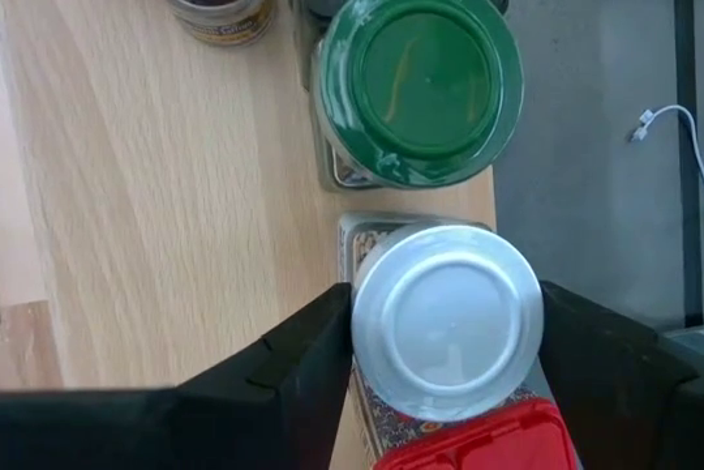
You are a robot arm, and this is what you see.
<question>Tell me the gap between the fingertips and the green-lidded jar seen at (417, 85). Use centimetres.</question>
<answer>5.4</answer>
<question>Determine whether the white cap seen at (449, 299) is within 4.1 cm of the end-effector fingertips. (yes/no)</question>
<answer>Yes</answer>
